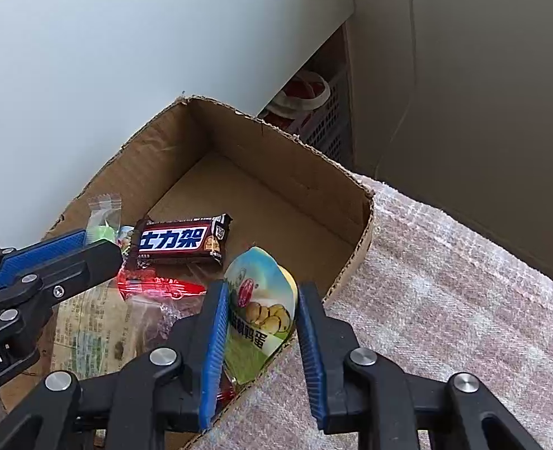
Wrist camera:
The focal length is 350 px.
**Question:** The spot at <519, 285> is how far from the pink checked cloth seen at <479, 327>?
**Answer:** roughly 0.042 metres

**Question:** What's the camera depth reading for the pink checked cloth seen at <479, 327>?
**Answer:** It's roughly 0.184 metres from the lens.

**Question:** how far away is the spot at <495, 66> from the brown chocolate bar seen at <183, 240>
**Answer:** Roughly 0.509 metres in a straight line.

